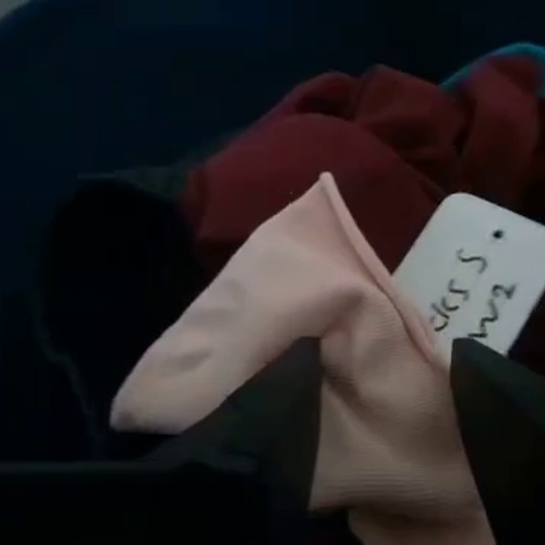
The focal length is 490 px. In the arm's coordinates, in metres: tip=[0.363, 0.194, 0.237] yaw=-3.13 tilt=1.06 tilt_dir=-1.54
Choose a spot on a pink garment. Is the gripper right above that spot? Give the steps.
Pink garment: at (359, 362)
Going straight down, the gripper lands at: (389, 363)
Error right in the image ~ -0.006 m
Error up in the image ~ -0.001 m
Image right, in the arm's axes = (cos(yaw), sin(yaw)) = (cos(-3.13), sin(-3.13)) = (-1.000, -0.012)
Image up, in the arm's axes = (-sin(yaw), cos(yaw)) = (0.012, -1.000)
Move = error right * image right + error up * image up = -0.006 * (-1.000, -0.012) + (-0.001) * (0.012, -1.000) = (0.006, 0.001) m
Target = tip + move = (0.363, 0.194) + (0.006, 0.001) = (0.369, 0.195) m
Length of the move = sqrt(0.006**2 + 0.001**2) = 0.006 m
Lined up (within 0.02 m)? 0.006 < 0.02, so yes
